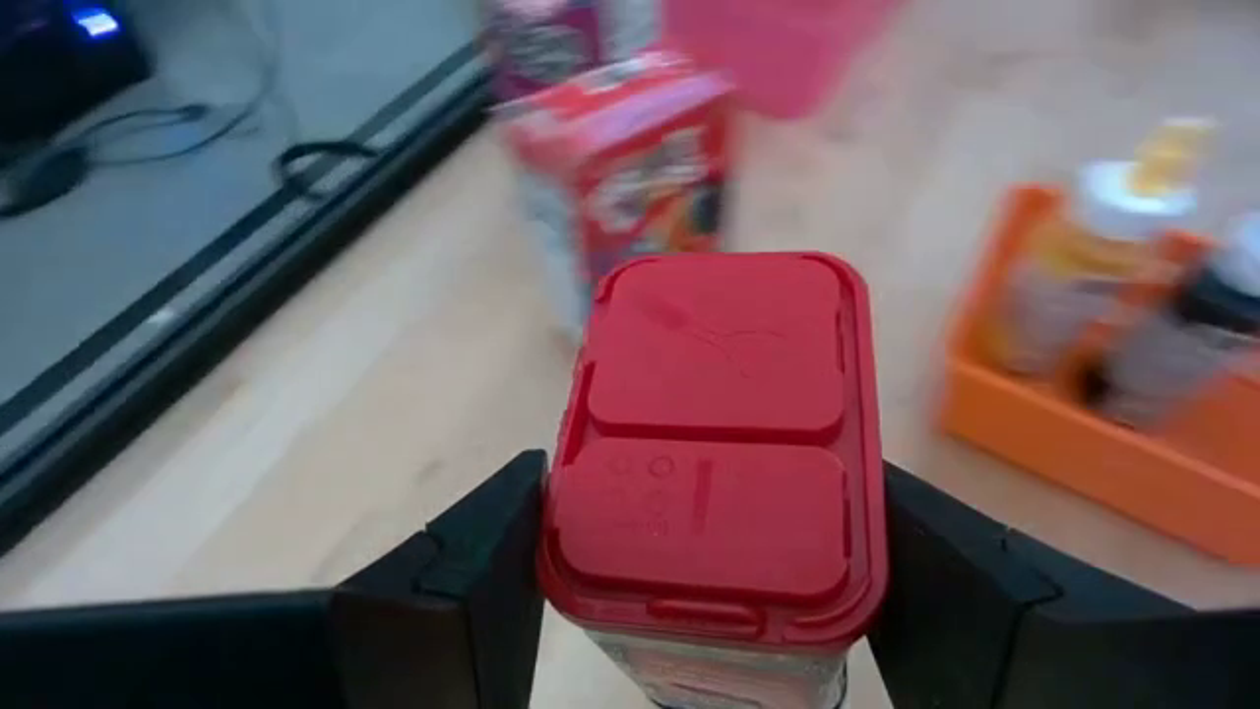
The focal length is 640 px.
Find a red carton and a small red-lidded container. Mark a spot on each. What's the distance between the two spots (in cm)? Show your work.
Red carton: pixel (619, 136), depth ≈ 20.1 cm
Small red-lidded container: pixel (715, 544), depth ≈ 8.0 cm
Offset across the image ≈ 9.5 cm
Depth offset = 20.1 − 8.0 = 12.1 cm
Total distance = √(offset across the image² + depth offset²) = √(9.5² + 12.1²) = 15.4 cm
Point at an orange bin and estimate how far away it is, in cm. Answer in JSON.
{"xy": [1174, 473], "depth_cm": 21.0}
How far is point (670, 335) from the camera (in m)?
0.098
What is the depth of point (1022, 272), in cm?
25.6
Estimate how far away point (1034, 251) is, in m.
0.247
